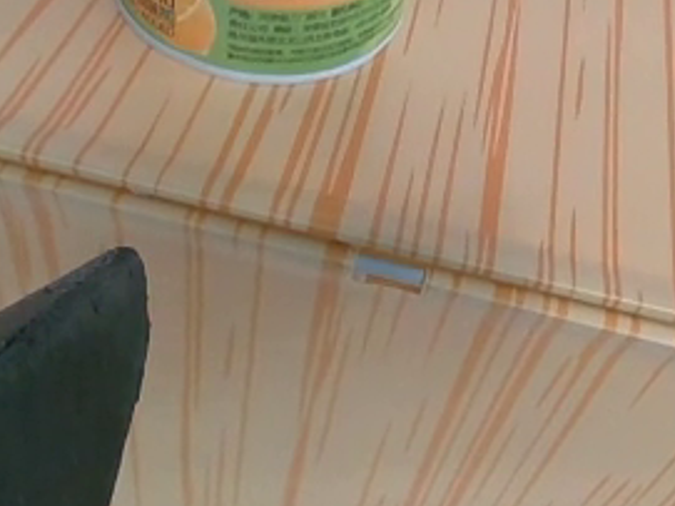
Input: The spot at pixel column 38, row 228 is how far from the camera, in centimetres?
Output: roughly 22.3 cm
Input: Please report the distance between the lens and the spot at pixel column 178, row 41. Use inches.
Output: roughly 9.0 in
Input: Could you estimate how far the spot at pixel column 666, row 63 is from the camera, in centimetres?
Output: roughly 25.1 cm
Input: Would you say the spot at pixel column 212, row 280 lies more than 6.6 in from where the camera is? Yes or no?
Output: yes
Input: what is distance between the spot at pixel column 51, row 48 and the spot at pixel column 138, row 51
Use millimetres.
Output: roughly 19 mm
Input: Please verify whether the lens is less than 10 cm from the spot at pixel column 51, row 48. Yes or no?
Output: no
